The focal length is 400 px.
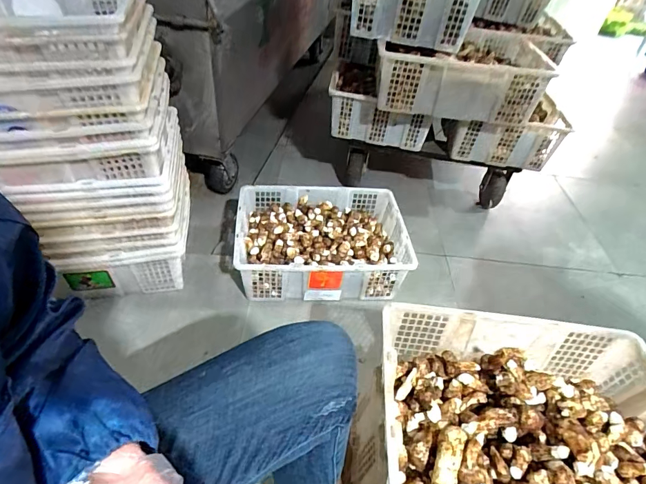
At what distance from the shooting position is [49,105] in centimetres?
76.3

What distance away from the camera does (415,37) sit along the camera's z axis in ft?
3.46

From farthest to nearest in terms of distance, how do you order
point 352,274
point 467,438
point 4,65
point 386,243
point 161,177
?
point 386,243 > point 352,274 > point 161,177 > point 4,65 > point 467,438

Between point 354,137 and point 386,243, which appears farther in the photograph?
point 354,137

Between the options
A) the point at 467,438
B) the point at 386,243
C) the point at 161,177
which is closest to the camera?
the point at 467,438

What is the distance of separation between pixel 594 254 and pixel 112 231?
1467mm

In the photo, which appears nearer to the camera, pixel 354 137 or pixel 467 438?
pixel 467 438

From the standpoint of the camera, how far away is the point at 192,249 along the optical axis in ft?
4.32

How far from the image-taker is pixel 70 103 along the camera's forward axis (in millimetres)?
767

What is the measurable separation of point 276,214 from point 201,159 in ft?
1.48

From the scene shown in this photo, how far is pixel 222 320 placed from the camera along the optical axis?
109.1 centimetres

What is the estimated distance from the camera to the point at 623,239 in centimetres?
136.2

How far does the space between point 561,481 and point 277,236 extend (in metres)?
0.84

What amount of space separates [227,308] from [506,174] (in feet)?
3.30

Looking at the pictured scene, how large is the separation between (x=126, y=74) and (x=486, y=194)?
1168 mm

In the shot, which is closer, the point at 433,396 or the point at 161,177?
the point at 433,396

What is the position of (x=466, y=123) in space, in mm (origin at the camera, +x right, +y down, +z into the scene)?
(405, -335, 1136)

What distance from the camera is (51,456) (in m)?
0.26

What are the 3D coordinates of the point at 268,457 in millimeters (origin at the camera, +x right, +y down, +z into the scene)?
(-60, 240, 447)

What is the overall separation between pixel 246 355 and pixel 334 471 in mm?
228

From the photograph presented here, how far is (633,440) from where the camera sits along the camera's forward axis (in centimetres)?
66.1

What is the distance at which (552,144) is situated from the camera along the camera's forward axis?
3.732 feet

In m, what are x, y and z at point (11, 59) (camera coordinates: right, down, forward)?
(-0.545, -0.320, 0.704)
